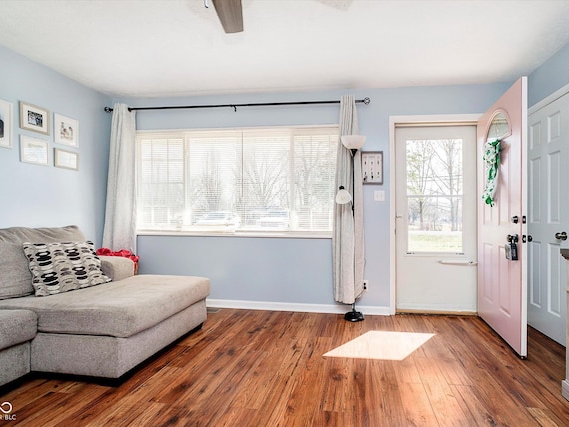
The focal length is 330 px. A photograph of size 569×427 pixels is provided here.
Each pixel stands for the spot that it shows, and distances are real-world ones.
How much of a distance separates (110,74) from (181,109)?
798 millimetres

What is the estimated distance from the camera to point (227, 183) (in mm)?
3838

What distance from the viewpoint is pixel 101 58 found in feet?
9.91

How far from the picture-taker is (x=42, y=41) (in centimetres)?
273

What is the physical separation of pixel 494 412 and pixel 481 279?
1.81m

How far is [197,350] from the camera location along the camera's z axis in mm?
2612

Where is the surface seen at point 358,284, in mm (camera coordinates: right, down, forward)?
(784, 749, 3467)

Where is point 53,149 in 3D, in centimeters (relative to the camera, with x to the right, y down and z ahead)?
(-223, -62, 327)

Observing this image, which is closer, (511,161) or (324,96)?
(511,161)

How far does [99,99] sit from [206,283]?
2523mm

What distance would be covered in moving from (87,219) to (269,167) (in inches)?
82.2

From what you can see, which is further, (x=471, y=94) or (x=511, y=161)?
(x=471, y=94)

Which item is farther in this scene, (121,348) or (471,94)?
(471,94)

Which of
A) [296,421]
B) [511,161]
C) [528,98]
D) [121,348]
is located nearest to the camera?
[296,421]

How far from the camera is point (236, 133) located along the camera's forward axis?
3830mm

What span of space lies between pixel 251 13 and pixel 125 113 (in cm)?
229

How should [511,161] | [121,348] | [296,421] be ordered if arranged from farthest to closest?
[511,161], [121,348], [296,421]

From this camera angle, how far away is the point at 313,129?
145 inches

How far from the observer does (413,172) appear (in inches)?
142

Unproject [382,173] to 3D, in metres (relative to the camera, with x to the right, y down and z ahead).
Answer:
(1.05, -0.43, 3.50)

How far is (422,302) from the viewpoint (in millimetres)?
3595

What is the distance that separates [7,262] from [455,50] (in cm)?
383

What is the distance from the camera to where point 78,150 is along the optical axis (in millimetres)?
3569
